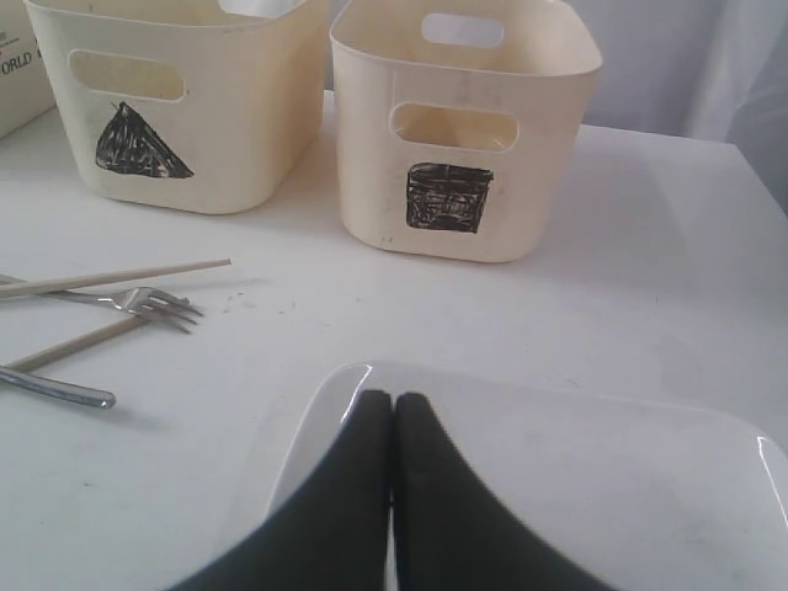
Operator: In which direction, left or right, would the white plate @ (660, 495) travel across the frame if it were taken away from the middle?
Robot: Right
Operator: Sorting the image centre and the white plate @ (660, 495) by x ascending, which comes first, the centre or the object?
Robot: The centre
